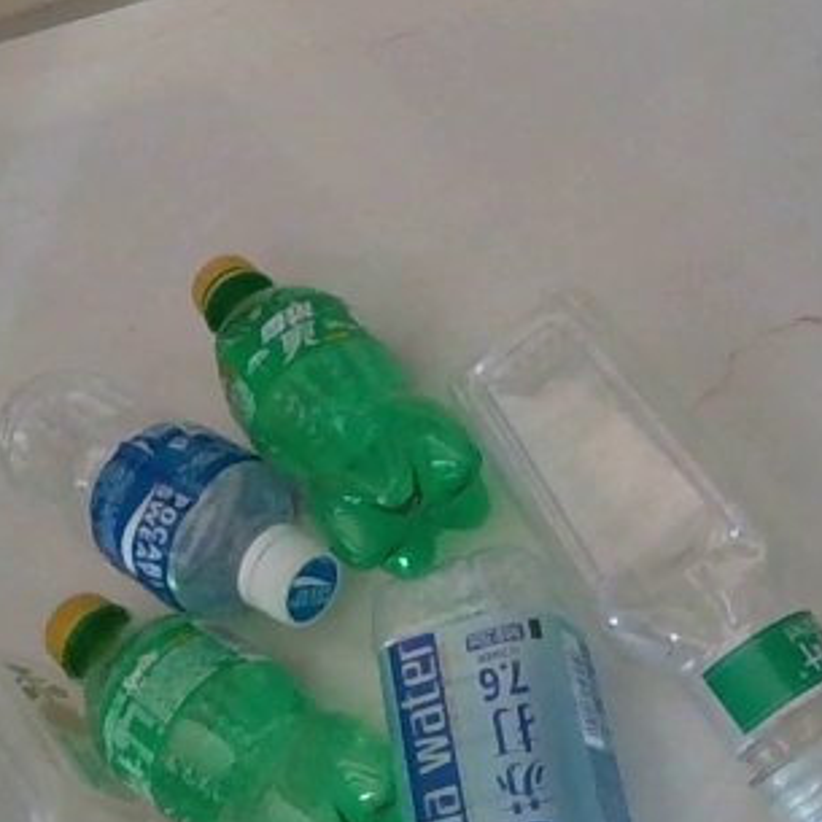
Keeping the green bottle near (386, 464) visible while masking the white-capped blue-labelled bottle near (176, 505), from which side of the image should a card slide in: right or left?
Left
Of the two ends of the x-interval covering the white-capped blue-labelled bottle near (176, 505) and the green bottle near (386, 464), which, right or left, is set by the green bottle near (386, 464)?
Right
